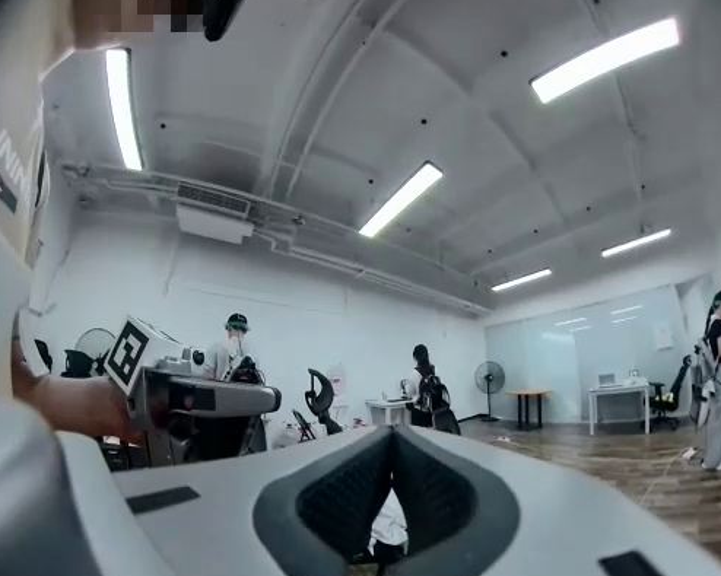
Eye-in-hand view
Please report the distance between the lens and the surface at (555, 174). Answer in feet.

7.5 ft

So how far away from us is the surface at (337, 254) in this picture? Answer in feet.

11.8 ft

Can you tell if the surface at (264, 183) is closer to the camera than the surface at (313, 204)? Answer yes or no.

Yes

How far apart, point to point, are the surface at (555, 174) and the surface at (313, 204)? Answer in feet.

11.9 ft

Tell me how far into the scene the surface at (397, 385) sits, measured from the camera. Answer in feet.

11.7 ft

